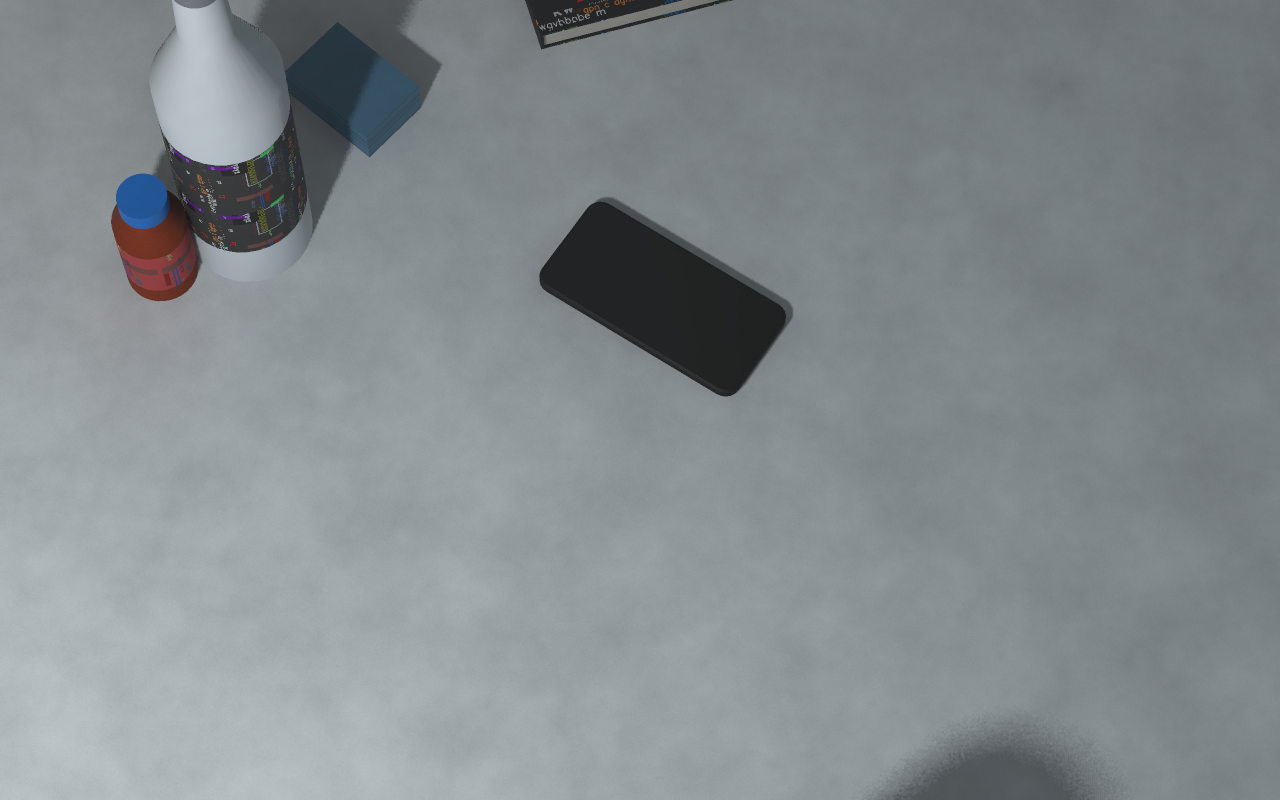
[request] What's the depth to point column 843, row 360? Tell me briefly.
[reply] 195 centimeters or so.
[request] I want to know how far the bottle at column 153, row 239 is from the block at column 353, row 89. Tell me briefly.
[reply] Just about 18 centimeters.
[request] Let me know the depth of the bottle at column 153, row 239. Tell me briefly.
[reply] 190 centimeters.
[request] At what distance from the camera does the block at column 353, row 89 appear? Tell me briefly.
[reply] 200 centimeters, roughly.
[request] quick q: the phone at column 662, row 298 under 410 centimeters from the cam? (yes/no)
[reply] yes
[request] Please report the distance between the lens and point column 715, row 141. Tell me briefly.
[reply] 201 centimeters.
